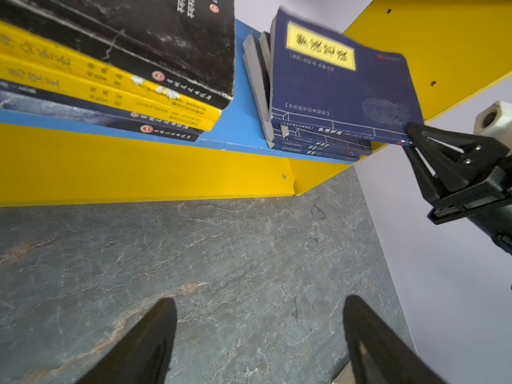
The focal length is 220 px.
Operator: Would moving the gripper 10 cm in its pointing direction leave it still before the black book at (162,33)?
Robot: no
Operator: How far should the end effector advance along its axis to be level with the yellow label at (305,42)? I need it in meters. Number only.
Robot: 0.21
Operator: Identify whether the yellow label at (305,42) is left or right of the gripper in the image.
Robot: right
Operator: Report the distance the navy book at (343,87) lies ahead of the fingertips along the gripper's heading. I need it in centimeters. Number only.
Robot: 20
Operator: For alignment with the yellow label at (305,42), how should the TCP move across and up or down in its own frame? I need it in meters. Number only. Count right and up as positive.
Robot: 0.06, 0.11
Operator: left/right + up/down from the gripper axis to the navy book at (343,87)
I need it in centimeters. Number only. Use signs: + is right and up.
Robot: 10, 7
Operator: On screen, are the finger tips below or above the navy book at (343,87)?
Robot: below
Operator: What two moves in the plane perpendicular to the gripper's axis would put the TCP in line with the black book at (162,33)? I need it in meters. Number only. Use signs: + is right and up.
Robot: -0.05, 0.10
